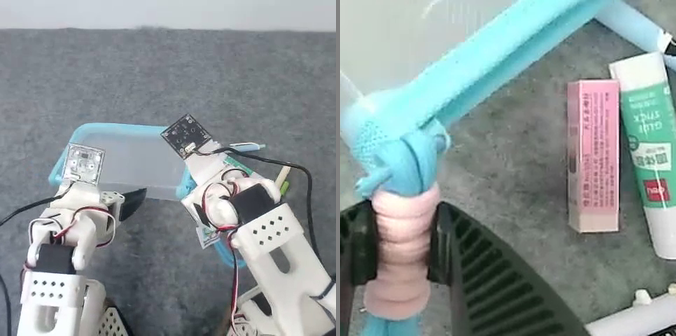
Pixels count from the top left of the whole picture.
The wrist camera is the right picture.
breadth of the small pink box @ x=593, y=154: 1.9 cm
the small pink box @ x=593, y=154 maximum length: 5.9 cm
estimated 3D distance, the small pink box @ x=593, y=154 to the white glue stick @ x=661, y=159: 2.6 cm
